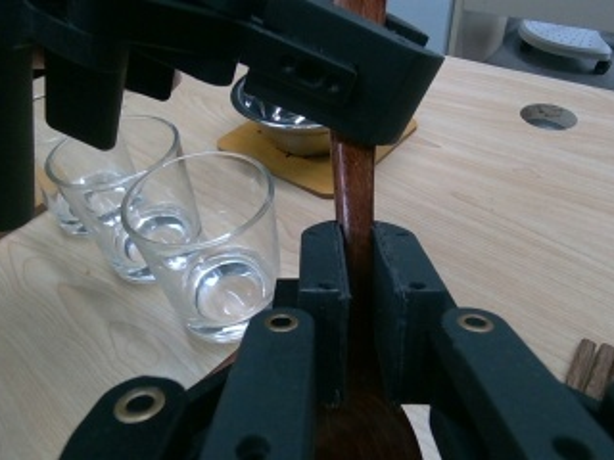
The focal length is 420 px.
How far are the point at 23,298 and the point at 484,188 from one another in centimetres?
33.5

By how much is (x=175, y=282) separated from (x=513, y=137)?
31.6 cm

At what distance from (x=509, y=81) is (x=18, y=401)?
0.501 metres

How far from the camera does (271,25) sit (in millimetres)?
89

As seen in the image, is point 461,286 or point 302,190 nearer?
point 461,286

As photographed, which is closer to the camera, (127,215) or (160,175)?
(127,215)

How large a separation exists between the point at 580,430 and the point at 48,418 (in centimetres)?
24.9

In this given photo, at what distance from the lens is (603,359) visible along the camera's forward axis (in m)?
0.207

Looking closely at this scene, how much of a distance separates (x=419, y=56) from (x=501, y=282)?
204 mm

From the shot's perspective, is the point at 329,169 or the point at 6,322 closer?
the point at 6,322

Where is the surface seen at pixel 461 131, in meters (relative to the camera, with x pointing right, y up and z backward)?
(0.142, 0.091, -0.379)

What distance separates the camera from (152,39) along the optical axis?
77mm

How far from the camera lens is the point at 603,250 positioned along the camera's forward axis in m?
0.266

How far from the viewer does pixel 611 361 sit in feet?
0.676

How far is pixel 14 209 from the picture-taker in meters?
0.142

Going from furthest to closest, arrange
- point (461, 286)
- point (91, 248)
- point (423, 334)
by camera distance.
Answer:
point (91, 248)
point (461, 286)
point (423, 334)

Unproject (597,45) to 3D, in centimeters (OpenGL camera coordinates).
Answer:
(116.6, 74.3, -162.2)

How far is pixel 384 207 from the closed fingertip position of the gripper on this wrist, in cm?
20.6

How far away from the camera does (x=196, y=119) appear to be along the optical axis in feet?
1.406

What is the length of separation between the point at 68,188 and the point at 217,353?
121 mm

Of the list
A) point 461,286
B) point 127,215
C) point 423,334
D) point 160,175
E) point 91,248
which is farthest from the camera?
point 91,248

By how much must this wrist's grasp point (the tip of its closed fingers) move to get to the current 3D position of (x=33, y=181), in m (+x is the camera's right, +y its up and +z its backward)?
(-0.106, 0.023, -0.032)

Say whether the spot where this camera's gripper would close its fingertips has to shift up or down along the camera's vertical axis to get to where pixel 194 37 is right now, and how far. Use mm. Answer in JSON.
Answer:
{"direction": "up", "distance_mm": 43}

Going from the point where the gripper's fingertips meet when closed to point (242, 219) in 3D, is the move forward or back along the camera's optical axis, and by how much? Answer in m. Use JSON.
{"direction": "forward", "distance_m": 0.145}

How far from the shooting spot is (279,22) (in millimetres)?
89

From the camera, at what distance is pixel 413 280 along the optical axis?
0.246 ft

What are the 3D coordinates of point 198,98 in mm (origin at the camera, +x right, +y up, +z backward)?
(-119, 145, -463)
